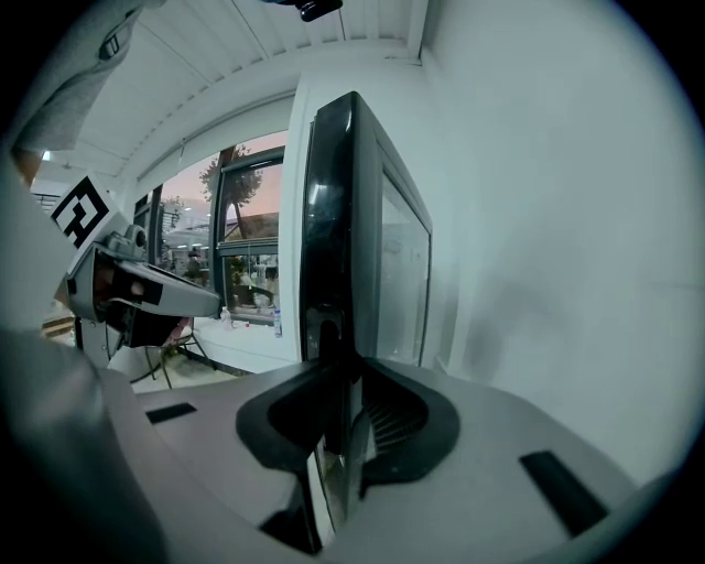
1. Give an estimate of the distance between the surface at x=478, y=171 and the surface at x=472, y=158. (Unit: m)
0.095m
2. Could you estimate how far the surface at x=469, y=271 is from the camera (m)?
0.695m
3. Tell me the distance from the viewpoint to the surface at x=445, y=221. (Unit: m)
0.816m
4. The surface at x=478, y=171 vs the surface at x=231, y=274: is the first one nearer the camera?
Yes
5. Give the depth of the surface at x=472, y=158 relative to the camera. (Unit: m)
0.595m
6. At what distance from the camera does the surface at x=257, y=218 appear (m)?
1.264m
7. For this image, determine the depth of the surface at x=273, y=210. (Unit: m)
1.233m
